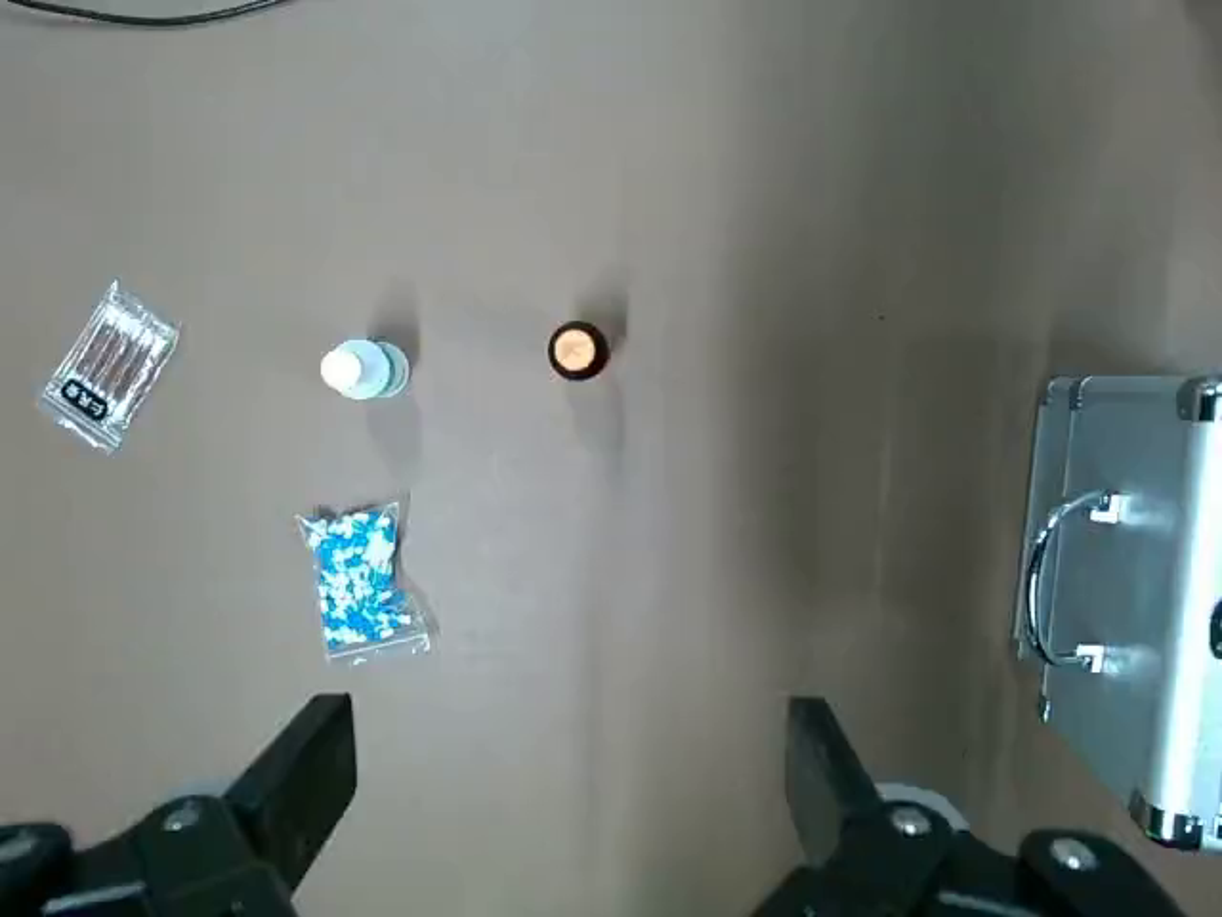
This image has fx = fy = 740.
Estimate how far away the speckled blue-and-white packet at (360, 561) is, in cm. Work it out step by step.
Real size: about 12.5 cm
Edges: (350, 513), (379, 649)
Apparent size = sqrt((379 - 350)^2 + (649 - 513)^2) = 139 px
Depth = focal length * real size / apparent size = 740 * 12.5 / 139 = 66.5 cm
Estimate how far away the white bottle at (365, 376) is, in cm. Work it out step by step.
Real size: about 4.3 cm
Edges: (365, 341), (365, 398)
Apparent size = 398 - 341 = 57 px
Depth = focal length * real size / apparent size = 740 * 4.3 / 57 = 55.8 cm
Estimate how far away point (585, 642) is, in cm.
66.0
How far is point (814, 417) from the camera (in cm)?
63.3
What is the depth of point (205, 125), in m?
0.608
